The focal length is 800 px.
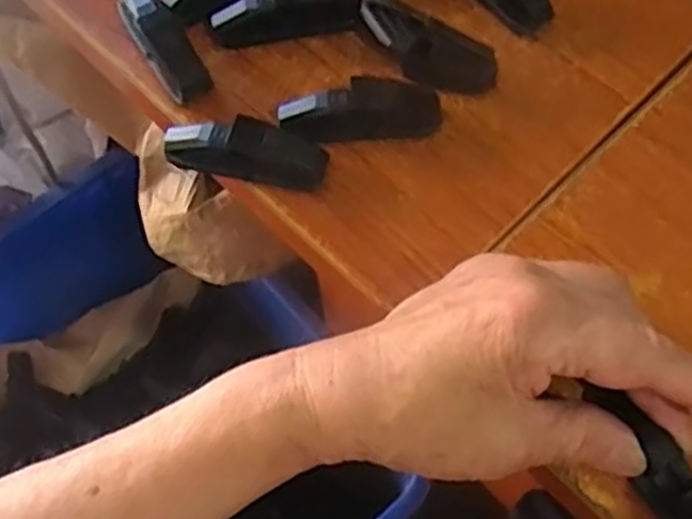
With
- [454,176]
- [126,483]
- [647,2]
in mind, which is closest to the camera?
[126,483]

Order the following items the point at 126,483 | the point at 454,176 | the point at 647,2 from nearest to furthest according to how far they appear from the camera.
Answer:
the point at 126,483 < the point at 454,176 < the point at 647,2

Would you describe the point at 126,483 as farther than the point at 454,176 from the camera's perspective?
No

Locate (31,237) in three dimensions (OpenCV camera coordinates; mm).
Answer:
(-283, -20, 728)

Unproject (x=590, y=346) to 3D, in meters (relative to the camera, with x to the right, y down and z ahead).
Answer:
(0.081, 0.029, 0.261)

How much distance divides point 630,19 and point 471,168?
12.4cm

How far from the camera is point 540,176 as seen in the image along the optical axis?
1.186ft

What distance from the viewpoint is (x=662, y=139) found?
1.211ft

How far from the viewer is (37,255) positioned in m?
0.754

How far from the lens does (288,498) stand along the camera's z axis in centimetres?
77.7

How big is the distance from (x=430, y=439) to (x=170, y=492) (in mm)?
95

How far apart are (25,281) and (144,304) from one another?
0.124 metres

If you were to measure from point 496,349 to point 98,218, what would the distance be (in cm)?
58.2

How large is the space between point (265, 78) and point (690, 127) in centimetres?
20.6

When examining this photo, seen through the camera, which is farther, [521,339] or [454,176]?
[454,176]

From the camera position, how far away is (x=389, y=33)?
1.258 feet

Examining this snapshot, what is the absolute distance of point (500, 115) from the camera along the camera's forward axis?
0.377m

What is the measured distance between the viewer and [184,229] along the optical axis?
22.29 inches

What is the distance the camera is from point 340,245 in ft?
1.155

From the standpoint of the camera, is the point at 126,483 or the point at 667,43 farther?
the point at 667,43

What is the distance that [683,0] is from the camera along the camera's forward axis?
15.99 inches

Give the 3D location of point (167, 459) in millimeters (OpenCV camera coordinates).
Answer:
(-64, 71, 286)

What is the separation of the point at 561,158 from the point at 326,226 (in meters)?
0.114
